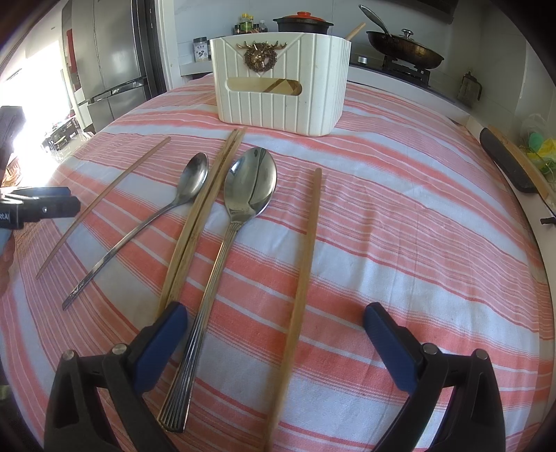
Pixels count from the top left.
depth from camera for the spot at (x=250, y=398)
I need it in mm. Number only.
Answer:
82
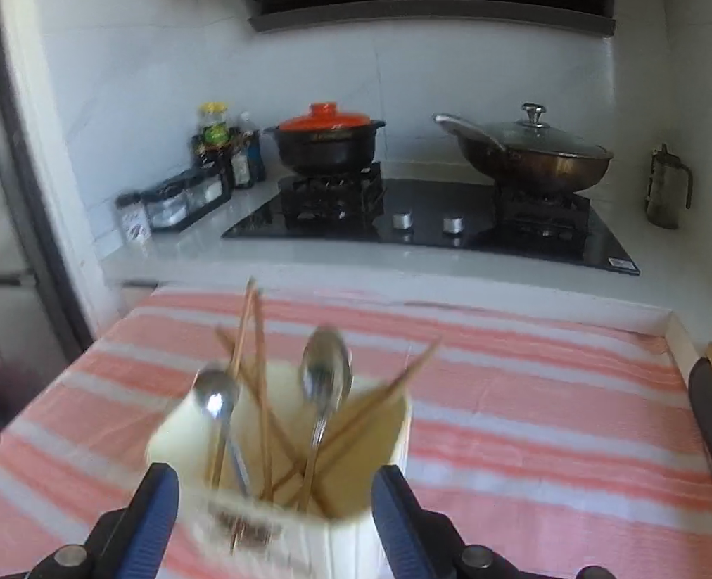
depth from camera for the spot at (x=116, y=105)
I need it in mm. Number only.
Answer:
771
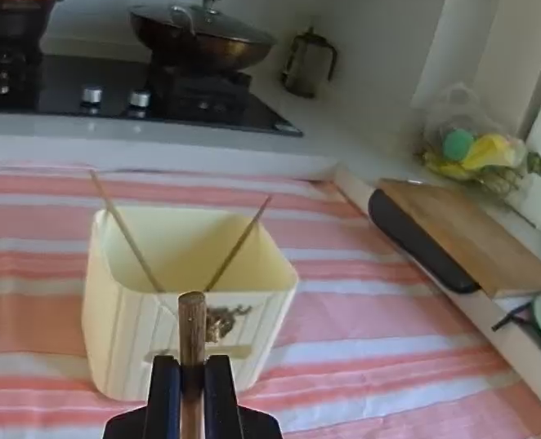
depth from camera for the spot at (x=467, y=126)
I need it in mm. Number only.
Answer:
1041
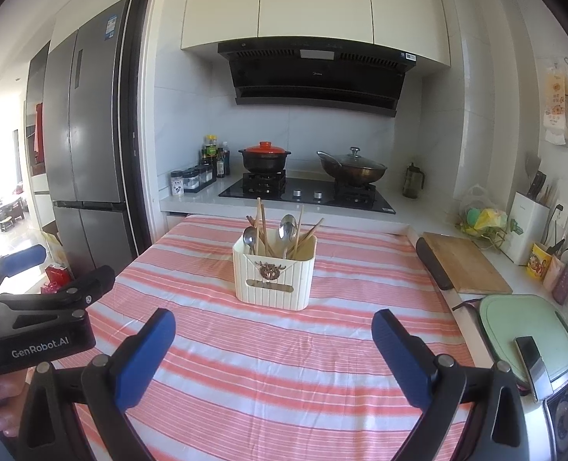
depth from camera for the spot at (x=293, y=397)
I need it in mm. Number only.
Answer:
298
